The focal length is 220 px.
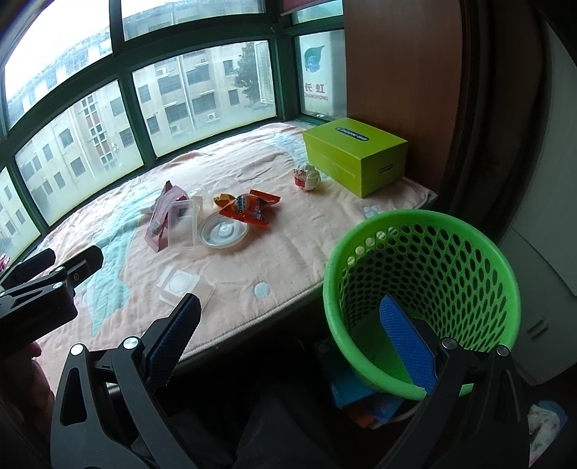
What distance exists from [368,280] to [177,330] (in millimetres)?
334

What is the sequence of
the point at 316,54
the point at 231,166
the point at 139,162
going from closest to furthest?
the point at 231,166 → the point at 139,162 → the point at 316,54

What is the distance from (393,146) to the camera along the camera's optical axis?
0.375m

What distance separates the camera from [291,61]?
73.8 centimetres

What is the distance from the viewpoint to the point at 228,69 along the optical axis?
68.3 cm

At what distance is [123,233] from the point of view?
0.428 metres

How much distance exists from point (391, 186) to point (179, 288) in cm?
44.2

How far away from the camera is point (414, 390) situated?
131 millimetres

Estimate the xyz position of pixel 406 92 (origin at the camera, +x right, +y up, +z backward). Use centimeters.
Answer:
(24.1, 29.2, -34.6)

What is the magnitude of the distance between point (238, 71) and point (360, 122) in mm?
578

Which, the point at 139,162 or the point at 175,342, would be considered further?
the point at 139,162

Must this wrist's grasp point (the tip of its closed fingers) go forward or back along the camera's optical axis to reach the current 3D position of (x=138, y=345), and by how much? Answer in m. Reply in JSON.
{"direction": "back", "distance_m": 0.067}

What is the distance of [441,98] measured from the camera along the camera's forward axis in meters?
0.287

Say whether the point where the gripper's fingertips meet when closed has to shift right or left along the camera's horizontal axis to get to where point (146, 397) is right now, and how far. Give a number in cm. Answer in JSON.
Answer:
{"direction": "left", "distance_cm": 4.3}

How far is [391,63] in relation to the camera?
0.331 meters

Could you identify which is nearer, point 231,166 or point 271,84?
point 231,166

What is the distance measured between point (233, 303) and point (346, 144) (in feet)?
1.156

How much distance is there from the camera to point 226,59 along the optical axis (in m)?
0.649

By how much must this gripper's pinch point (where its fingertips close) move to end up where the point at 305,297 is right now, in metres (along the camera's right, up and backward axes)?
(0.019, -0.048, -0.153)

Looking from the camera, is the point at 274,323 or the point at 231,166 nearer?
the point at 274,323

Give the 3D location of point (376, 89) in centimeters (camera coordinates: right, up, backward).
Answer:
(19.8, 33.0, -40.5)

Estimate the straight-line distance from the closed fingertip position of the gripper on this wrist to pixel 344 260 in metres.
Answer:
0.159

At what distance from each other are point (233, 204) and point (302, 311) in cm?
20.4

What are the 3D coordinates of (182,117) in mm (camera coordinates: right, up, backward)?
(-417, 448, -705)

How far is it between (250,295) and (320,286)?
93mm

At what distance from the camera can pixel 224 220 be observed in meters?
0.407

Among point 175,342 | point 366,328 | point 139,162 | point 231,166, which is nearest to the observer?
point 175,342
